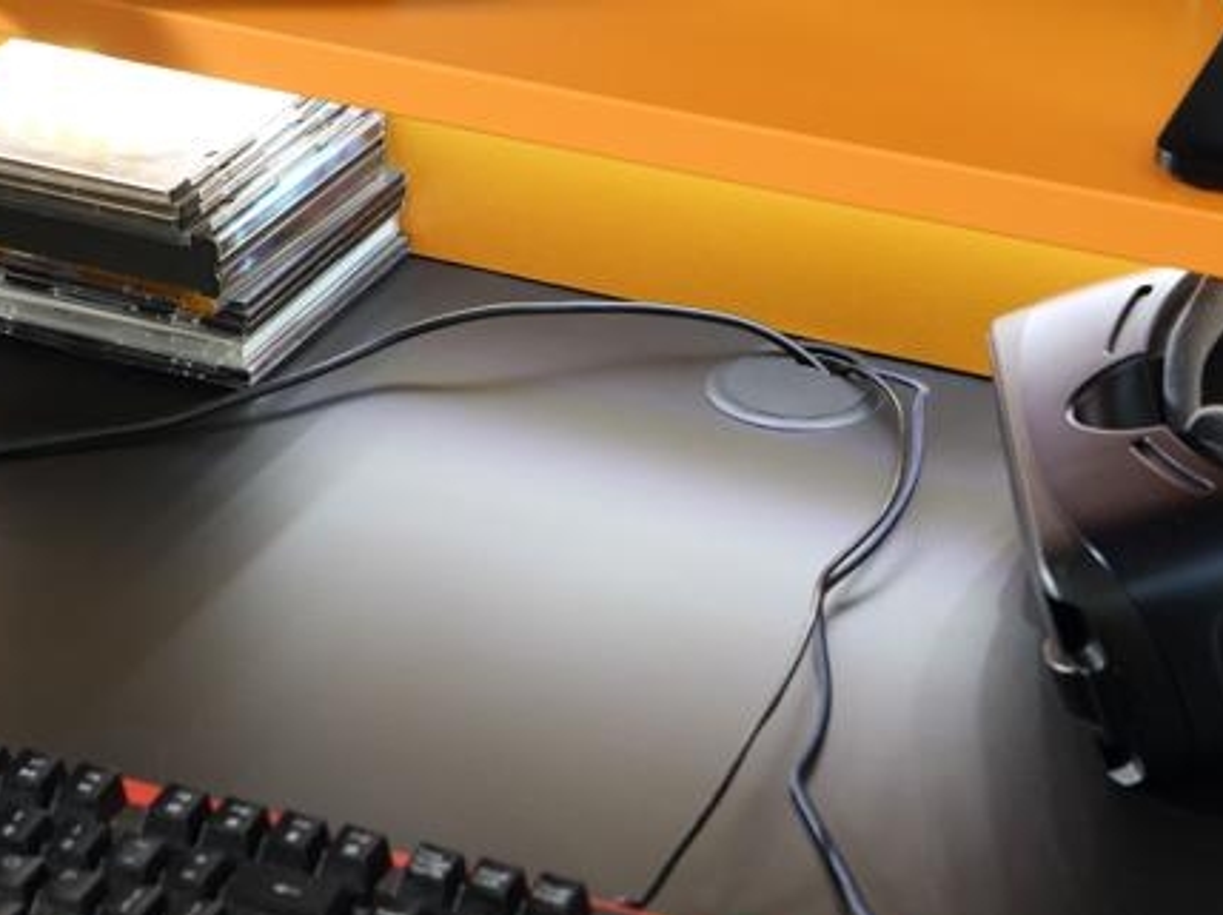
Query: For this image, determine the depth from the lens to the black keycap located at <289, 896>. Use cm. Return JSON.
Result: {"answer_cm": 86.2}
